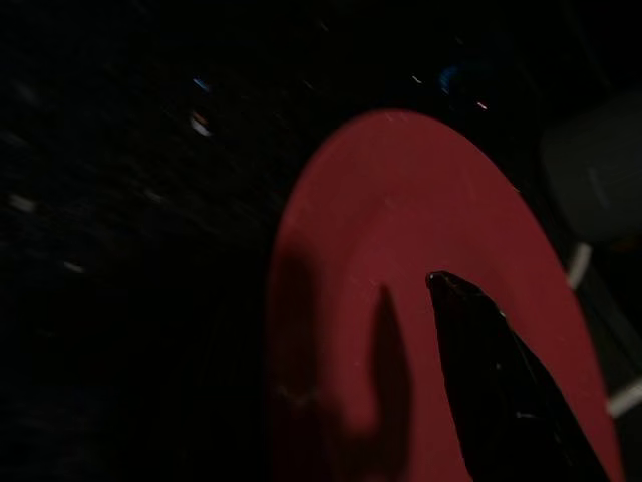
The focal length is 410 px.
Is the separation between point (501, 261) and the camera under 0.1 m? Format: JSON
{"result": false}
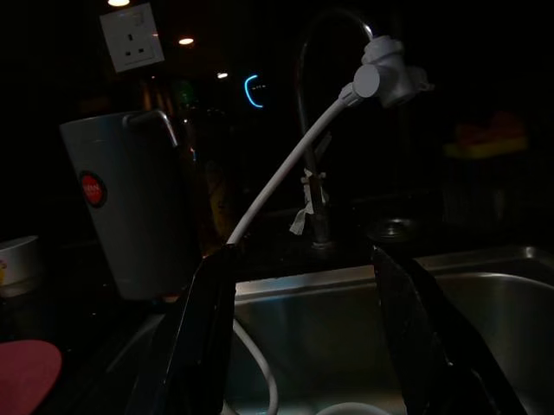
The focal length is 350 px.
Is the separation between the faucet seen at (311, 161) and the camera under 0.6 m? Format: JSON
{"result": true}
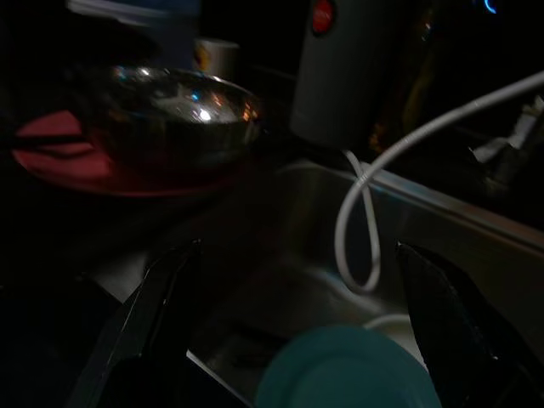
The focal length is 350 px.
Is the separation between the teal plate seen at (348, 374) and the camera under 0.2 m? Format: JSON
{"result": false}
